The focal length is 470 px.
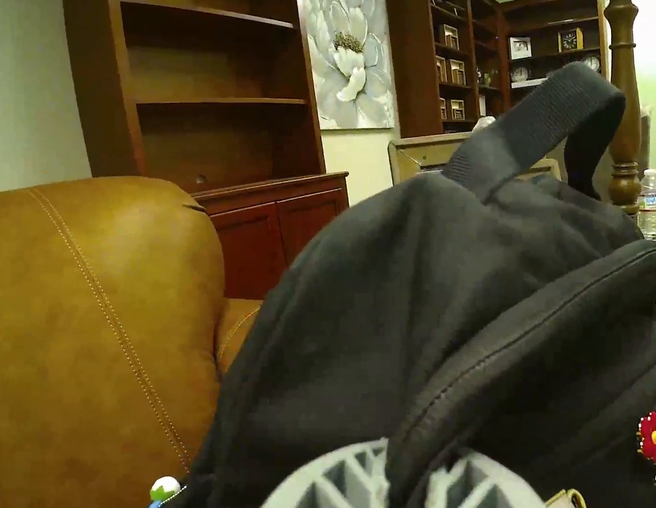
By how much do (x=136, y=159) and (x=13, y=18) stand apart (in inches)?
25.14

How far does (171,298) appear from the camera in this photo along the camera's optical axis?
0.687 meters

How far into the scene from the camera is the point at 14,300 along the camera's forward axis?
0.544 m

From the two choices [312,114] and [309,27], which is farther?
[309,27]

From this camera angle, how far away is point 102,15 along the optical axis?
4.735 ft

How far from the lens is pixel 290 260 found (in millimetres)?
1846

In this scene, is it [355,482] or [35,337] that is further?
[35,337]

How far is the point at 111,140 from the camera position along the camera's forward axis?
1556 mm

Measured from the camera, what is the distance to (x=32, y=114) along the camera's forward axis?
153.0 cm

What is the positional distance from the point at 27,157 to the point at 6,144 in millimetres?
78

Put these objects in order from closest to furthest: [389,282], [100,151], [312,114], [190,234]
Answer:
[389,282]
[190,234]
[100,151]
[312,114]

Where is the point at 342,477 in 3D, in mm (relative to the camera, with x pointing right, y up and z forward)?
(2, -48, 97)

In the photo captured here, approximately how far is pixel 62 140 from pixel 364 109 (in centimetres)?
178.0

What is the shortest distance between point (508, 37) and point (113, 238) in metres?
4.379

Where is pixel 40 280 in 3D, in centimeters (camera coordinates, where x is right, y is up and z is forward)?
(-35.0, -2.7, 57.4)

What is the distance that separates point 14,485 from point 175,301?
311mm

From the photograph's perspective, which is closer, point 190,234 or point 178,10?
point 190,234

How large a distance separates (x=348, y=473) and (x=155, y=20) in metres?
1.921

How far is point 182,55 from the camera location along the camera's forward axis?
194.7 centimetres

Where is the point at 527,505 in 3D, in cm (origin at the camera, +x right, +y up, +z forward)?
(3.6, -4.6, 7.5)

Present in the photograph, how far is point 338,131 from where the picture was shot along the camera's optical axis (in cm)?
275.1

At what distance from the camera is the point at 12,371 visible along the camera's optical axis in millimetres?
506

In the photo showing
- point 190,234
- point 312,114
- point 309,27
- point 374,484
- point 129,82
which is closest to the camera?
point 374,484
